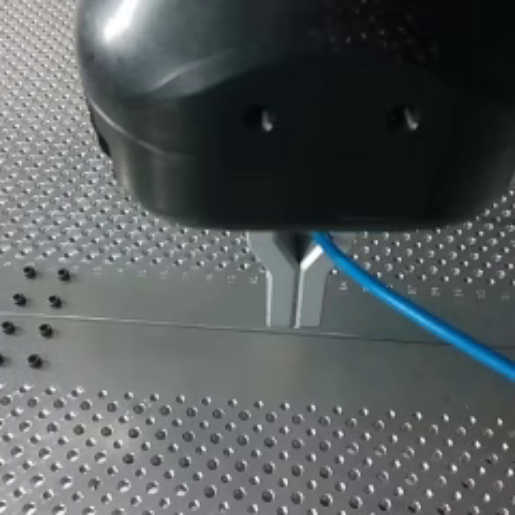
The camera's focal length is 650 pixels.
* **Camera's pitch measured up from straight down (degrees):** 42
